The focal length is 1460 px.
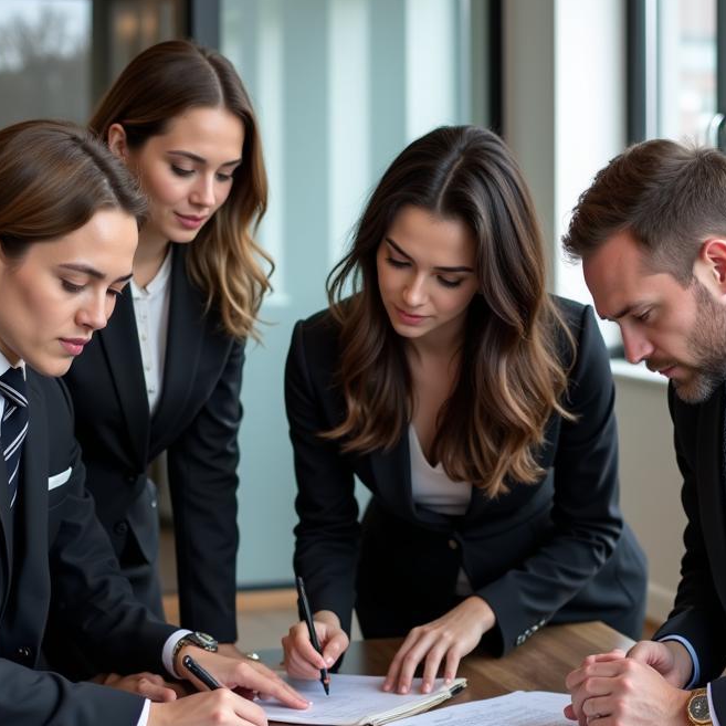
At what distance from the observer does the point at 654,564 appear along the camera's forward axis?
4.99m

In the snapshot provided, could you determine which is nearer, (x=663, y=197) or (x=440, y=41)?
(x=663, y=197)

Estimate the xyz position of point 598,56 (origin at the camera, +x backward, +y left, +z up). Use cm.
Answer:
(-536, -86, 112)

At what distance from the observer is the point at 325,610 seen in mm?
2287

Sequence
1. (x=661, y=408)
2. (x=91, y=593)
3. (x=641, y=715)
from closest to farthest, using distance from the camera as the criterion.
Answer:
1. (x=641, y=715)
2. (x=91, y=593)
3. (x=661, y=408)

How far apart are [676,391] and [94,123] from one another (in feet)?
4.11

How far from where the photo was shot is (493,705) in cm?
194

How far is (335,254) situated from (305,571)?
317 cm

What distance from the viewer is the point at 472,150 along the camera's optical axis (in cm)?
229

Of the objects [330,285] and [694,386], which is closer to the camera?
[694,386]

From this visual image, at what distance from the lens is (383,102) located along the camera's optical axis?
5.46 m

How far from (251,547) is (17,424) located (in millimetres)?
3622

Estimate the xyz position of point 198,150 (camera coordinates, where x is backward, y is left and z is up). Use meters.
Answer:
(-2.59, 0.29, 0.37)

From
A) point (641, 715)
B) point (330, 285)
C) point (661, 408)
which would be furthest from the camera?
point (661, 408)

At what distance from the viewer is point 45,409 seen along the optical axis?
2.01 m

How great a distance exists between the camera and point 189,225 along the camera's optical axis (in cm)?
265

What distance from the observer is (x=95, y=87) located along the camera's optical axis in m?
5.42

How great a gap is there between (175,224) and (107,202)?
0.78 meters

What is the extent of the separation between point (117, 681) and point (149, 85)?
1095 millimetres

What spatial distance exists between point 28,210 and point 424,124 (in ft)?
12.7

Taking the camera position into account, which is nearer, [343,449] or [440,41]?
[343,449]

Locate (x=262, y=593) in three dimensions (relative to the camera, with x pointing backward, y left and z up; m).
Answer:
(-5.47, 0.38, -0.86)

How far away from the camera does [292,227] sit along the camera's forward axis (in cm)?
541
